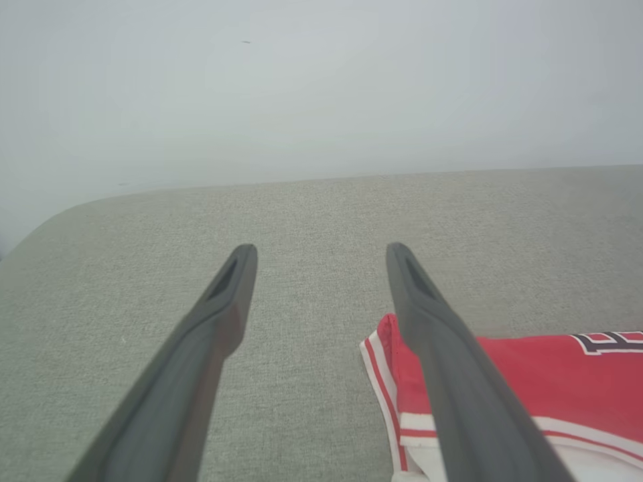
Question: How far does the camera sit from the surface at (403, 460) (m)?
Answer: 0.188

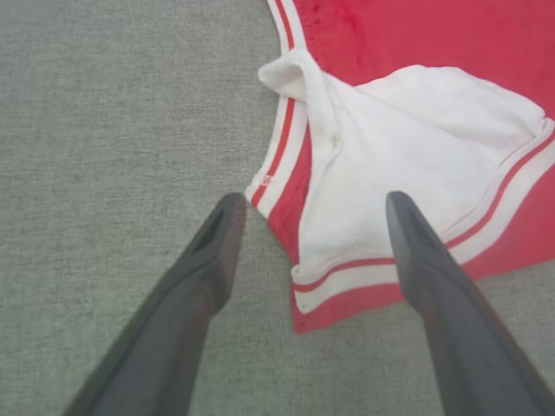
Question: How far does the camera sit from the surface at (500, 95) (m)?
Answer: 0.163

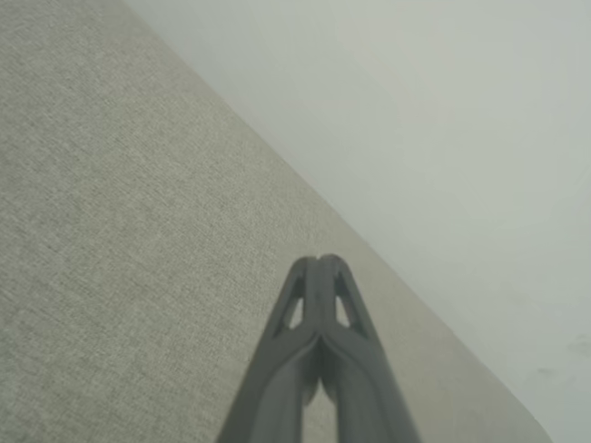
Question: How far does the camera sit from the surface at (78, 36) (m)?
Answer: 0.315

